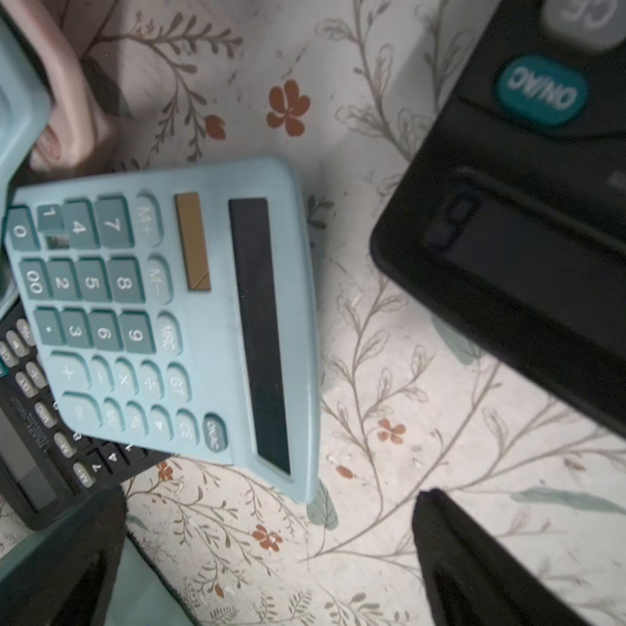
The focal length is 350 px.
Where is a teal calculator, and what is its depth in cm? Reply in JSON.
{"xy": [160, 264], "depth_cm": 13.4}
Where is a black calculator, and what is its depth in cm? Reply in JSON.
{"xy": [46, 466], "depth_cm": 23.8}
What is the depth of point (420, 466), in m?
0.148
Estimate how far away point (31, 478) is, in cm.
24.2
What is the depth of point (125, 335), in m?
0.152
